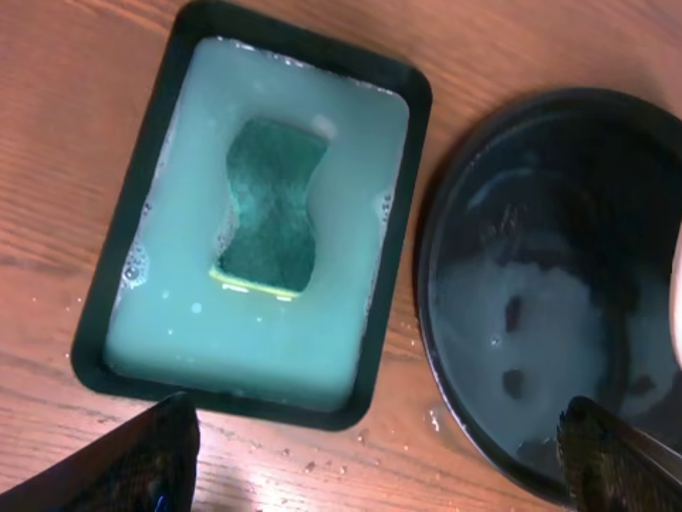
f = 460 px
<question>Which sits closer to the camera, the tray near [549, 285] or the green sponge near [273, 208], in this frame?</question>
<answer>the green sponge</answer>
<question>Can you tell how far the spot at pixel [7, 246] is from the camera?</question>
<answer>12.6 inches</answer>
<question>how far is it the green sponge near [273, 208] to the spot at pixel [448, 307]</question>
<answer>6.1 inches</answer>
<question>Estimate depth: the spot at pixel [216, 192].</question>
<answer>13.4 inches</answer>
